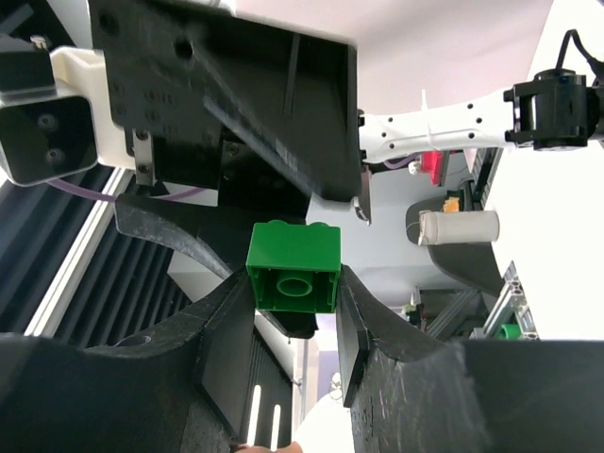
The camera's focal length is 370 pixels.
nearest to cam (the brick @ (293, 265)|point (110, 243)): the brick @ (293, 265)
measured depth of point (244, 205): 20.1 cm
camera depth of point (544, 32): 63.9 cm
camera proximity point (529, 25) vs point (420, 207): point (529, 25)
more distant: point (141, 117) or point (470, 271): point (470, 271)
